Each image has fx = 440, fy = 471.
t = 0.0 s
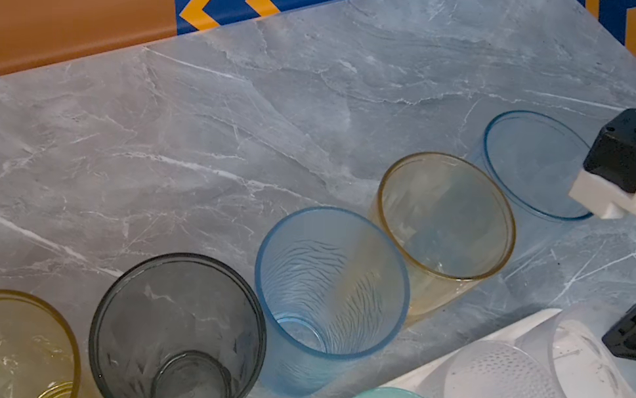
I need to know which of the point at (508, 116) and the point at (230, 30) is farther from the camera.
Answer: point at (230, 30)
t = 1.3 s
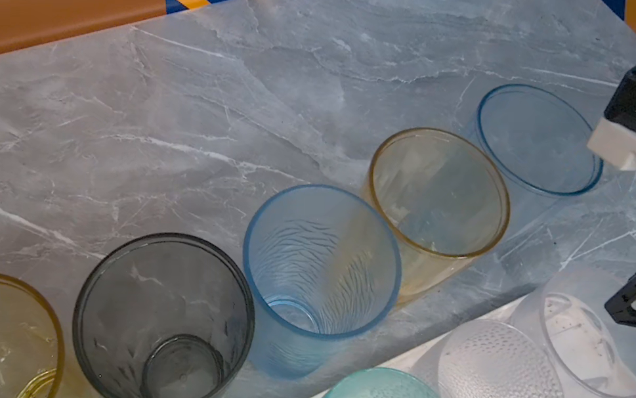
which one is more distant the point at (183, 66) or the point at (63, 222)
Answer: point at (183, 66)
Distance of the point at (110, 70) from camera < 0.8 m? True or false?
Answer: True.
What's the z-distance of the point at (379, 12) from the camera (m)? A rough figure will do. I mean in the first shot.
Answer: 0.60
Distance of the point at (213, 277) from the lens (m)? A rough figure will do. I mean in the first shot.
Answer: 0.23
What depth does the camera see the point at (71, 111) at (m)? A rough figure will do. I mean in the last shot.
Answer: 0.41
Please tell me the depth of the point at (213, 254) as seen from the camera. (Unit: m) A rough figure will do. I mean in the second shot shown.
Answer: 0.22
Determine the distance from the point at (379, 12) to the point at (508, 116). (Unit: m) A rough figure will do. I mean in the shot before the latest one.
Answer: 0.33
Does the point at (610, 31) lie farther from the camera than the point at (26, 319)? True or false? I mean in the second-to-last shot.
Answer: True.
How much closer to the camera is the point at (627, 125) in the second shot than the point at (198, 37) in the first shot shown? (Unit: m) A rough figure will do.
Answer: 0.25
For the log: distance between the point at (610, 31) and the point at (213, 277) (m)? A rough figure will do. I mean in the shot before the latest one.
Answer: 0.74
